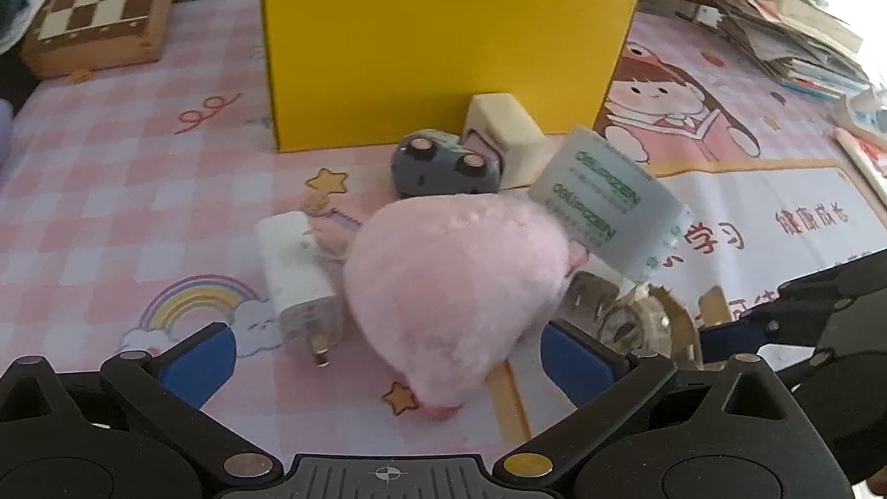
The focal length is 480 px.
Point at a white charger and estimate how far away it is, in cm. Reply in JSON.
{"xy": [298, 280], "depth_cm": 19.1}
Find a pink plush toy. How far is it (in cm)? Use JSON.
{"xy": [443, 287], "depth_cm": 16.5}
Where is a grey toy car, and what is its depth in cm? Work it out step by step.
Position in the image: (443, 162)
Edges: (390, 165), (492, 159)
Span in pixels = √((492 − 390)² + (165 − 159)²) = 102 px
Real span ≈ 5.8 cm
Distance from the camera = focal length × real span ÷ span in pixels = 480 × 5.8 ÷ 102 = 27.3 cm
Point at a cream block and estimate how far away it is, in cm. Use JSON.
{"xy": [504, 129], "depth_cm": 27.6}
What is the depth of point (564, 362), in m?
0.119
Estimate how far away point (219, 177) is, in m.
0.292
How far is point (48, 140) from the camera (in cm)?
31.3
